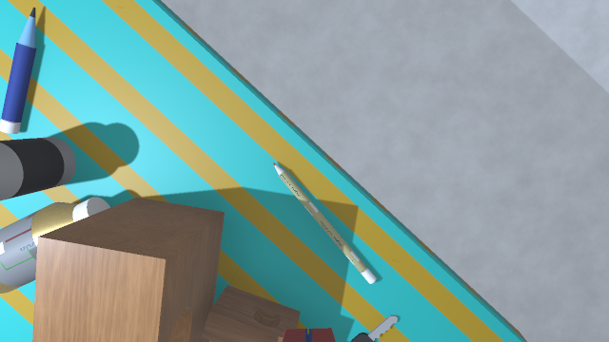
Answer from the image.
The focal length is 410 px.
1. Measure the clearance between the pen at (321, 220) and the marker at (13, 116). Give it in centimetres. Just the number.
21.0
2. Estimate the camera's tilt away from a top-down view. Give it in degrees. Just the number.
9
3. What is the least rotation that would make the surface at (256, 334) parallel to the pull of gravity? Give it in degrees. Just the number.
89
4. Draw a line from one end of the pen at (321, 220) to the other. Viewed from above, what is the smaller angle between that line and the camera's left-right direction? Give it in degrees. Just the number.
50
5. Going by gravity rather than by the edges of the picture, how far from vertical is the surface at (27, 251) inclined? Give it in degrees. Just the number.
86
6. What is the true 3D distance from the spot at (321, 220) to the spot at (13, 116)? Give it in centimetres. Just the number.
26.3
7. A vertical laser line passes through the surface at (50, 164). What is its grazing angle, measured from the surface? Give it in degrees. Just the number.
0
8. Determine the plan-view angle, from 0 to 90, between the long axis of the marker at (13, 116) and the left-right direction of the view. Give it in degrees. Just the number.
72
